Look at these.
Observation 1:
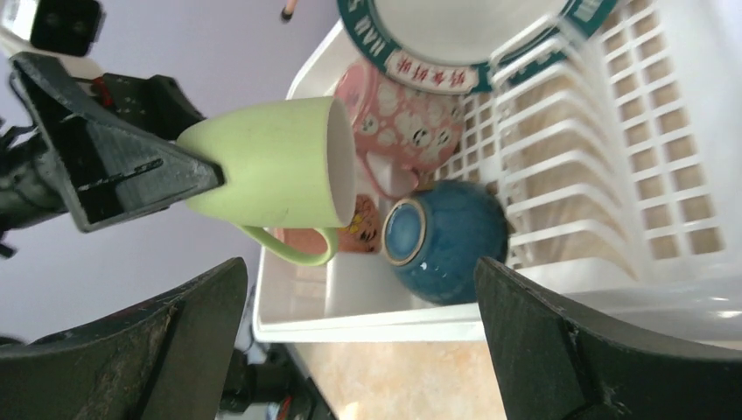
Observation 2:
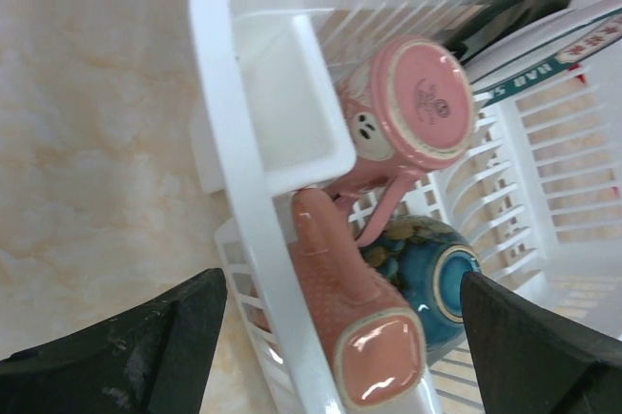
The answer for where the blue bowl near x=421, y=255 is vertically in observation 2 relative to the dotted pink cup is down.
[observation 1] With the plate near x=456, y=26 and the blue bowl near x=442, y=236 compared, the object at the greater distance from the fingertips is the plate.
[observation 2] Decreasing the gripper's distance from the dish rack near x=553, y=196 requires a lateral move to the right.
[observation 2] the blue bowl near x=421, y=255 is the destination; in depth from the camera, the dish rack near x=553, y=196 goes closer
